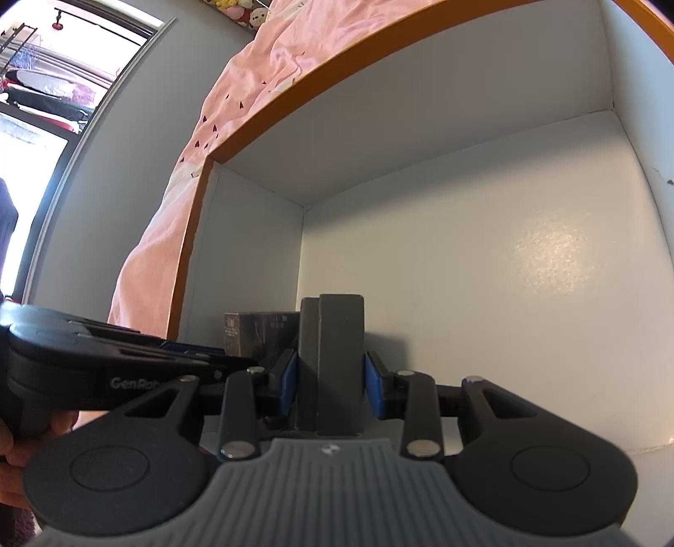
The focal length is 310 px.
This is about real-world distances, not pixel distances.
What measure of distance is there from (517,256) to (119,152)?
5.287ft

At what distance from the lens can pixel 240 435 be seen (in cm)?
6.1

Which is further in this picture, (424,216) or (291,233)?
(291,233)

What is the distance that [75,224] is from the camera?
102.6cm

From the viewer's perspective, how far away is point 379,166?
0.241 m

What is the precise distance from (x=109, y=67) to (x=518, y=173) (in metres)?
2.488

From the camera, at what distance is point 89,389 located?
0.077 m

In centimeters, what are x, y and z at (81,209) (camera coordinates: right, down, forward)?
(-111.0, -32.8, 104.4)

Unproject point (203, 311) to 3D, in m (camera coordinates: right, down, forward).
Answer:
(-0.093, 0.020, 0.214)

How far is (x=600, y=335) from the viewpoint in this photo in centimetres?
12.4

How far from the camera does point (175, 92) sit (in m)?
1.322

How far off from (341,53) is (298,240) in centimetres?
18.8

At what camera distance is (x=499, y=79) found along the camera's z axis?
0.137m

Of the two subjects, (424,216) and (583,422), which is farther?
(424,216)

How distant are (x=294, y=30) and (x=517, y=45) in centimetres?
52.1

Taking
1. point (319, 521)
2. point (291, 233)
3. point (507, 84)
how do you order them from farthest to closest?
point (291, 233) > point (507, 84) > point (319, 521)

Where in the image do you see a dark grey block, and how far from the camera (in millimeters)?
(333, 349), 142 millimeters

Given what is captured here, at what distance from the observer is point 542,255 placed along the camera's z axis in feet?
0.520
